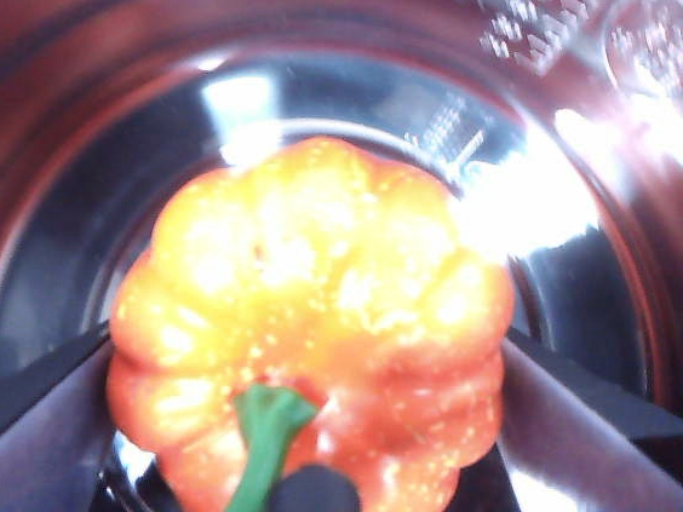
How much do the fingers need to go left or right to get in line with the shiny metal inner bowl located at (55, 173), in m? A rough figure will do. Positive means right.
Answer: -0.07
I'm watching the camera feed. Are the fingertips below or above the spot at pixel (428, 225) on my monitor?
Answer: below
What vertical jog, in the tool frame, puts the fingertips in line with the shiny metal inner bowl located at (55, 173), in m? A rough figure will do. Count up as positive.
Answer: 0.03
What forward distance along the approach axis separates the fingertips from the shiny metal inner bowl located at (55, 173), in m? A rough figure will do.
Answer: 0.03
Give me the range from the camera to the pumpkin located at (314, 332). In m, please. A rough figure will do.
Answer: 0.10
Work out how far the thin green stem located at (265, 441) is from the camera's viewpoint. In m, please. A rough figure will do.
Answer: 0.08
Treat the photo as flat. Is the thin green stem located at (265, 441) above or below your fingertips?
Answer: below
